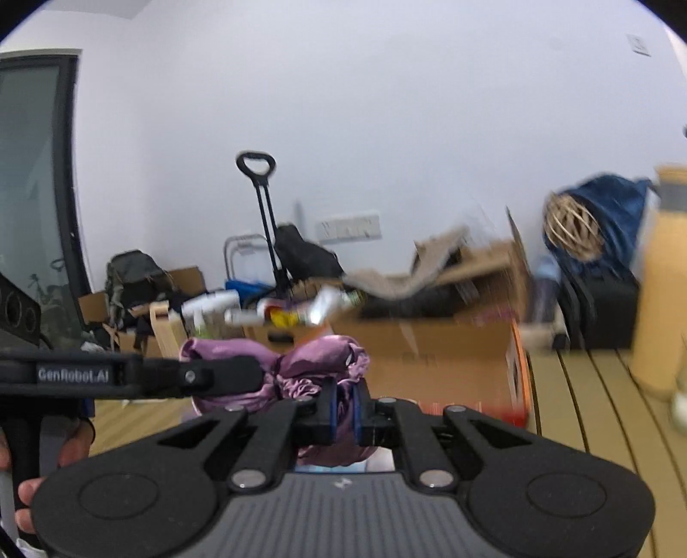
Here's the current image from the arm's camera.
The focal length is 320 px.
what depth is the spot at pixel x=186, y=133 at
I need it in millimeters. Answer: 1287 mm
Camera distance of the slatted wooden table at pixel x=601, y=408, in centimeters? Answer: 29.9 cm
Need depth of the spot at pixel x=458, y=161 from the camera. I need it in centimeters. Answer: 91.0 cm
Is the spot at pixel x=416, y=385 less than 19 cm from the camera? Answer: no
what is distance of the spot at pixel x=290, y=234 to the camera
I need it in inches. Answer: 40.3 in
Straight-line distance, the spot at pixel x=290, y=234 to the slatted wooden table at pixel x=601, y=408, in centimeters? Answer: 96.1 cm
